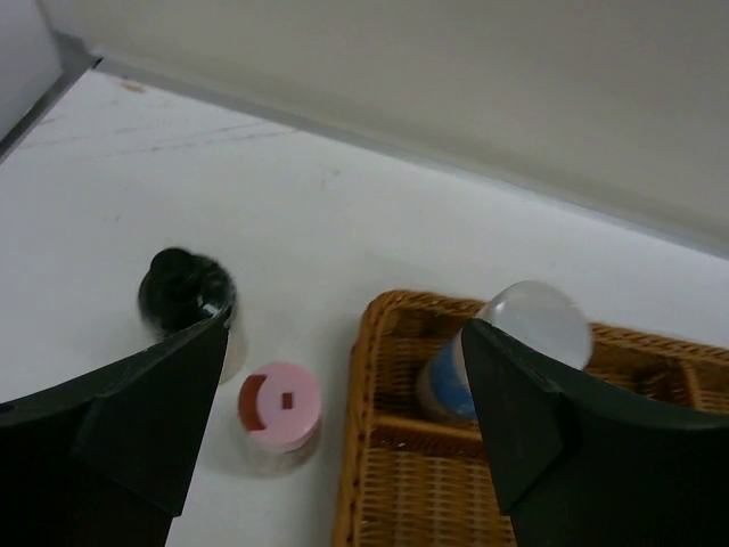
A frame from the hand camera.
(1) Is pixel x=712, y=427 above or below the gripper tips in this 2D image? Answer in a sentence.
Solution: Pixel x=712, y=427 appears below the gripper tips in the 2D image.
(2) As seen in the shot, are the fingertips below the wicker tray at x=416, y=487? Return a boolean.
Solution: False.
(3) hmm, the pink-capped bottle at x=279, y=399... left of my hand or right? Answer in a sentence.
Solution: To grasp the pink-capped bottle at x=279, y=399, the jaws have to slide left.
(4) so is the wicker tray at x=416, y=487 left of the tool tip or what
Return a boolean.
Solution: false
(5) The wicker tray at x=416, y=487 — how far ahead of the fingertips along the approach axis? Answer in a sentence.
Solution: Moving straight along its axis, the tool tip reaches the level of the wicker tray at x=416, y=487 after 0.9 centimetres.
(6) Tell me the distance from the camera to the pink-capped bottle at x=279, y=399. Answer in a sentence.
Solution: In camera coordinates, the pink-capped bottle at x=279, y=399 has a depth of 24.9 centimetres.
